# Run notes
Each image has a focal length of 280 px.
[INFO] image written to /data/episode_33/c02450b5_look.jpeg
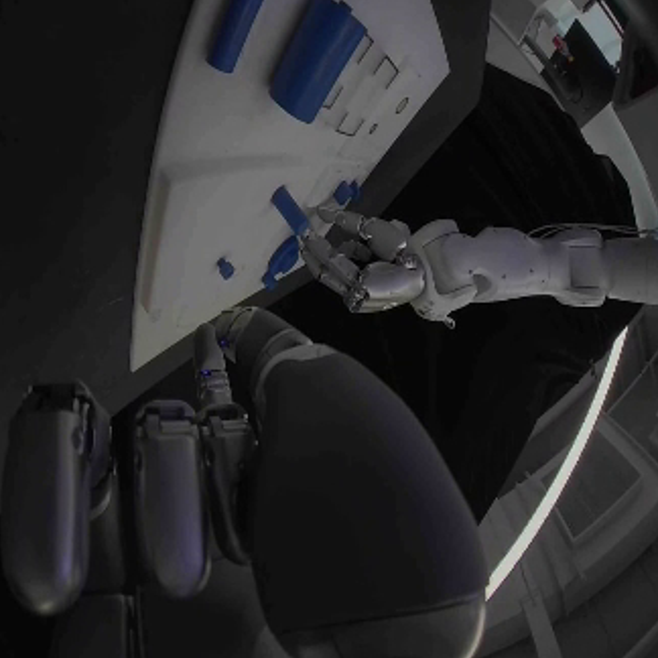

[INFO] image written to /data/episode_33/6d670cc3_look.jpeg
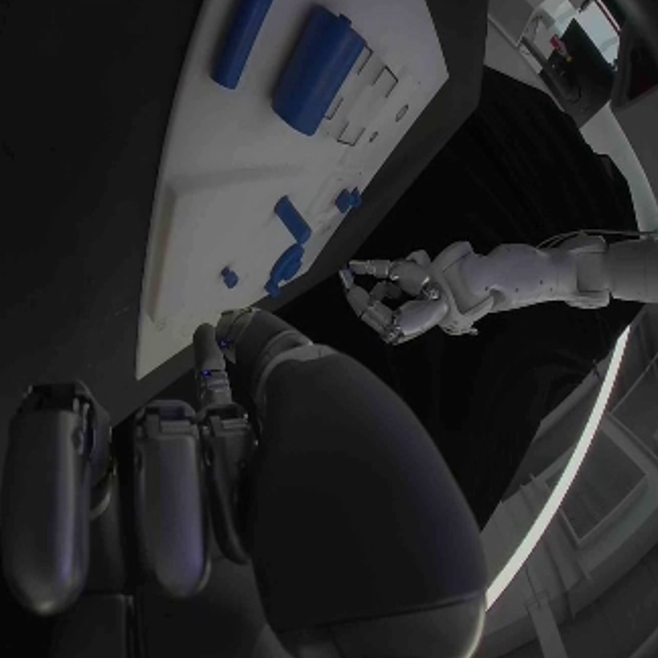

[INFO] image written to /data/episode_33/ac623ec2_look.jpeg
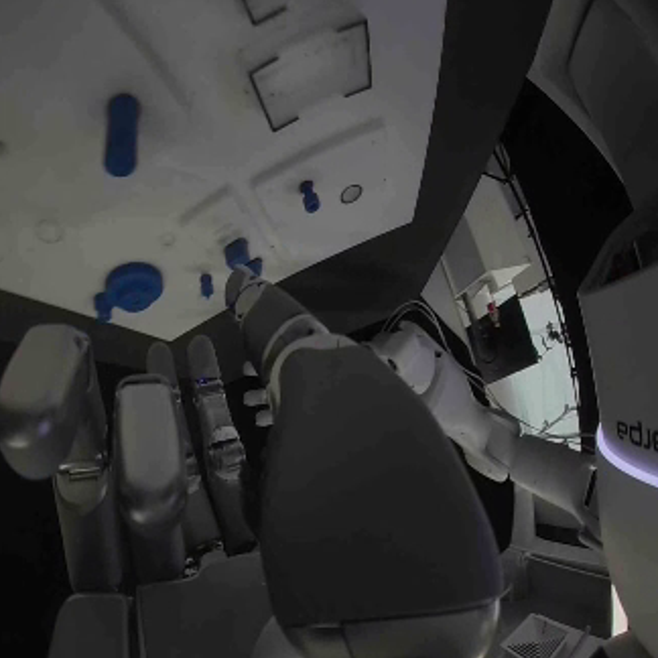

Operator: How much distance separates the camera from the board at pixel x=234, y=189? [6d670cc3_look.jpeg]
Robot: approx. 0.171 m
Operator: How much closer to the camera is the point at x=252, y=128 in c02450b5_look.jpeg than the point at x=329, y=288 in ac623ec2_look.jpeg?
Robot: 0.290 m
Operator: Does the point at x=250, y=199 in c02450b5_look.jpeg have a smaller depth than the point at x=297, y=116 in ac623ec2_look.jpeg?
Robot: nope
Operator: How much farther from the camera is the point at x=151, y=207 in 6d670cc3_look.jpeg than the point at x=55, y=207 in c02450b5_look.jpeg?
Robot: 0.055 m
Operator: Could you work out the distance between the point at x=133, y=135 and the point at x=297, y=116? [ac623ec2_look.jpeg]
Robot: approx. 0.096 m
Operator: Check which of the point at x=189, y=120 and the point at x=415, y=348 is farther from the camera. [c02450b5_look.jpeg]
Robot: the point at x=415, y=348
